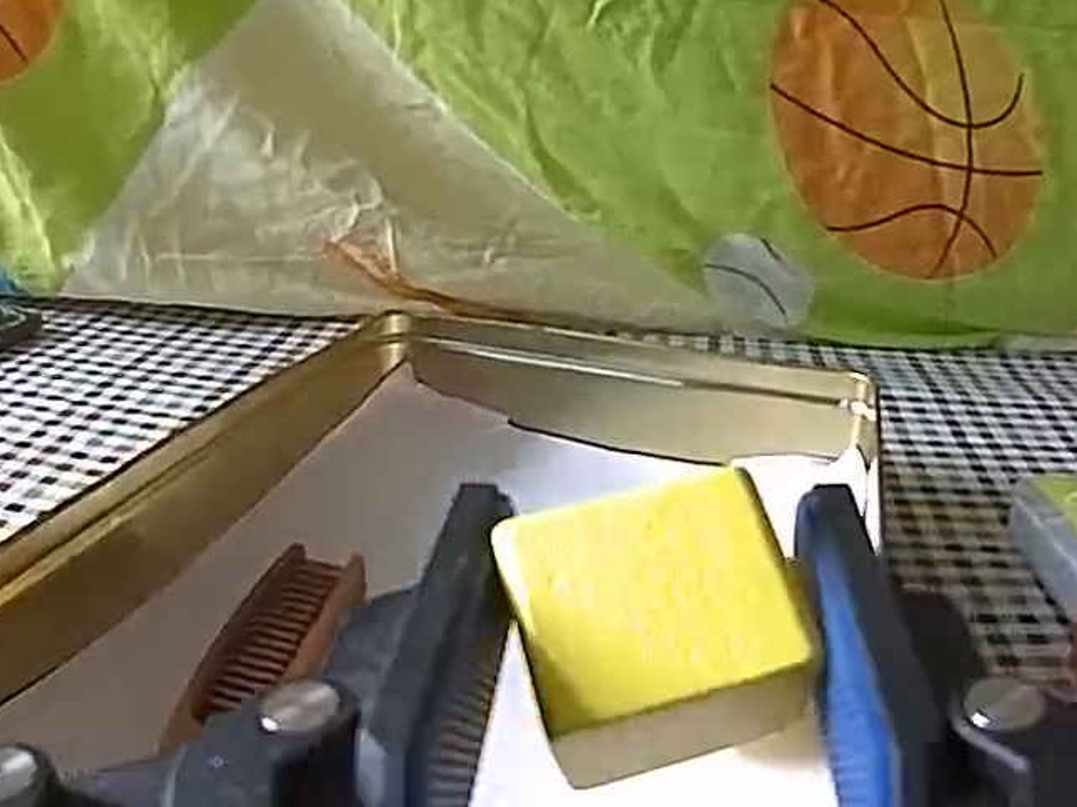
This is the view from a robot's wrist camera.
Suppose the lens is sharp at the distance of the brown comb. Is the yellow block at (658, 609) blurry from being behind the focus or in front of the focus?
in front of the focus
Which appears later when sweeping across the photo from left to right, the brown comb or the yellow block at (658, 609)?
the yellow block
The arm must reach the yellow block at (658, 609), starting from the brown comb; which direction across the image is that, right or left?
right
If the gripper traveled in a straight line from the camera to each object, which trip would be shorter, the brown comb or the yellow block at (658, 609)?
the yellow block
